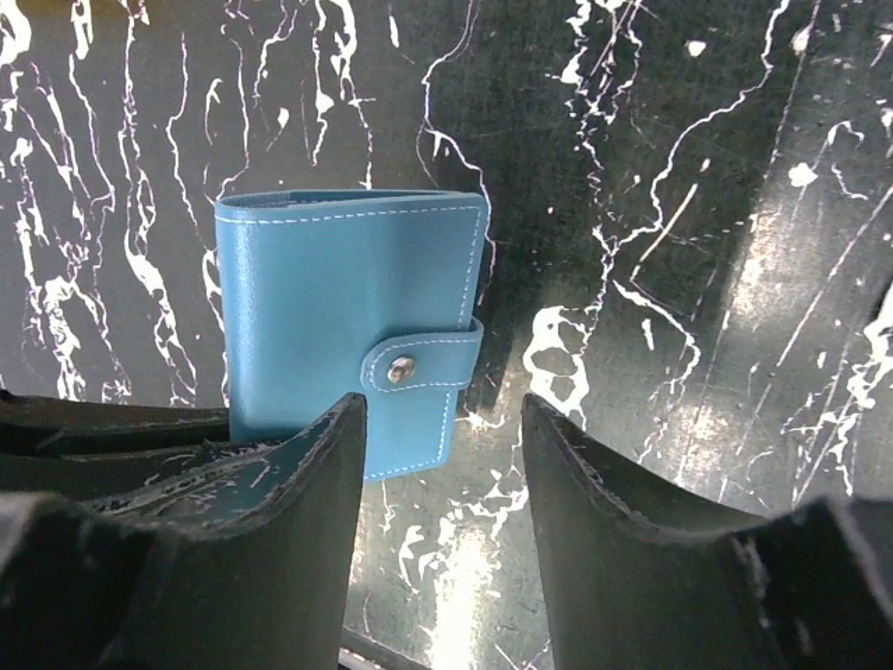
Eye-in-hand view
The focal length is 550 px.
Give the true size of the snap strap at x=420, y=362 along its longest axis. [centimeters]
It measures roughly 3.7 centimeters.
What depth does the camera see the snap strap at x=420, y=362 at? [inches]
That's 6.6 inches.
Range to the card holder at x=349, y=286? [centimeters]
Roughly 14.9 centimeters from the viewpoint.
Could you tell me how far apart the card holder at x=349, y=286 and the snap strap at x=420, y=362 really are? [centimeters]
~3.4 centimeters
